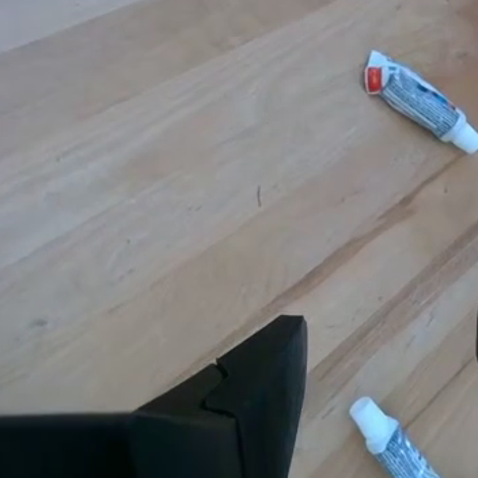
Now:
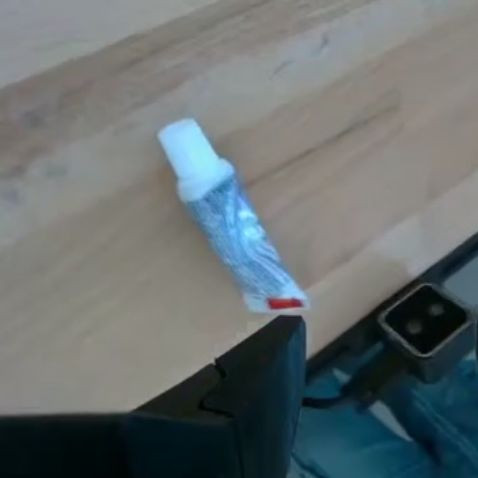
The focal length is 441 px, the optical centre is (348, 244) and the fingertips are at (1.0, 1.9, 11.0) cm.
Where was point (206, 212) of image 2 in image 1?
[390, 459]
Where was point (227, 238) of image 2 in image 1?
[406, 474]
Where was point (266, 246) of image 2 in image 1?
[431, 472]
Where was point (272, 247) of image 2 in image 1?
[434, 472]
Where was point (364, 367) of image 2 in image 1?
out of view
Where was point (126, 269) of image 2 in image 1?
out of view
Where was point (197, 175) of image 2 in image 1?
[379, 435]
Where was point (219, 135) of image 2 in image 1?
[382, 398]
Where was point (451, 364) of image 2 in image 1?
out of view
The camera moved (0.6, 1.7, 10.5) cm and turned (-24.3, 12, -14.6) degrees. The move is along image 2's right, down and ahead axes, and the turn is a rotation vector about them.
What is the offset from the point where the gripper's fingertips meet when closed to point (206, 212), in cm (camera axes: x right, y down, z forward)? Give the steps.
Match in image 1: (390, 459)
Lens distortion: small
Corrected for the turn = (390, 459) rotated by (24.3, -12, 14.6) degrees = (269, 251)
Disparity in x = 269 − 206 = 63 px
Pixels from centre = 269 − 348 = -79 px
Depth = (focal length × move right − pixels from centre × move ahead) / disparity = (441 × 0.6 − (-79) × 10.5) / 63 = (264.6 − (-829.5)) / 63 = 1094.1 / 63 = 17.4 cm
Right of the camera = (x − centre x) × depth / focal length = (206 − 348) × 17.4 / 441 = -5.6 cm
Down from the camera = (y − centre y) × depth / focal length = (212 − 244) × 17.4 / 441 = -1.3 cm
Offset = (right, down, depth) − fingertips = (-5.6, -1.3, 17.4) − (1.0, 1.9, 11.0) = (-6.6, -3.2, 6.4) cm
Would closing now pinch that exact spot? no
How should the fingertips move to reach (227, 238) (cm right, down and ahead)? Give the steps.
Match in image 1: (406, 474)
Lens distortion: small
Corrected for the turn = (406, 474) rotated by (24.3, -12, 14.6) degrees = (281, 266)
Disparity in x = 281 − 227 = 54 px
Pixels from centre = 281 − 348 = -67 px
Depth = (focal length × move right − pixels from centre × move ahead) / disparity = (441 × 0.6 − (-67) × 10.5) / 54 = (264.6 − (-703.5)) / 54 = 968.1 / 54 = 17.9 cm
Right of the camera = (x − centre x) × depth / focal length = (227 − 348) × 17.9 / 441 = -4.9 cm
Down from the camera = (y − centre y) × depth / focal length = (238 − 244) × 17.9 / 441 = -0.2 cm
Offset = (right, down, depth) − fingertips = (-4.9, -0.2, 17.9) − (1.0, 1.9, 11.0) = (-5.9, -2.1, 6.9) cm
Would closing now pinch that exact spot? no
